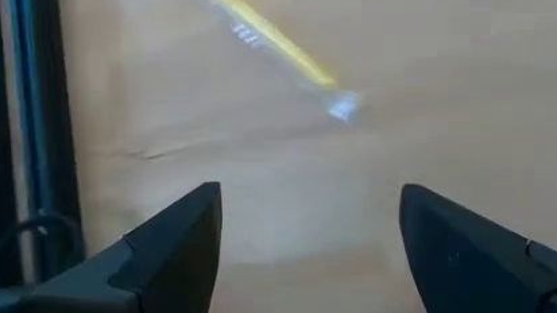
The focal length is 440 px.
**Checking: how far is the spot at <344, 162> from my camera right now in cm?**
Somewhere near 20.9 cm.

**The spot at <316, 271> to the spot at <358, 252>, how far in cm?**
About 2.3 cm.

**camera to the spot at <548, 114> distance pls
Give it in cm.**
The camera is 17.7 cm from the spot at <548, 114>.

